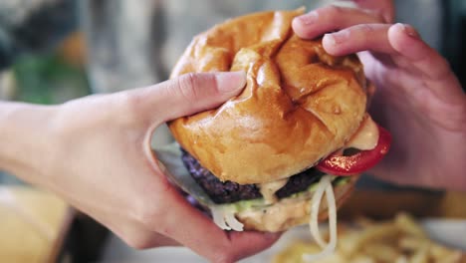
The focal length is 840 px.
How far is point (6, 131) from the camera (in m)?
0.452
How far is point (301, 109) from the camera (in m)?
0.405
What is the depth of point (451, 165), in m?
0.498
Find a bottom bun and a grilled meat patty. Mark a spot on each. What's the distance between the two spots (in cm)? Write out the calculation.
Bottom bun: pixel (291, 211), depth ≈ 43.4 cm
Grilled meat patty: pixel (243, 189), depth ≈ 42.9 cm
Difference across the image ≈ 2.7 cm
Depth difference = 43.4 - 42.9 = 0.5 cm
Distance = √(difference across the image² + depth difference²) = √(2.7² + 0.5²) = 2.7 cm
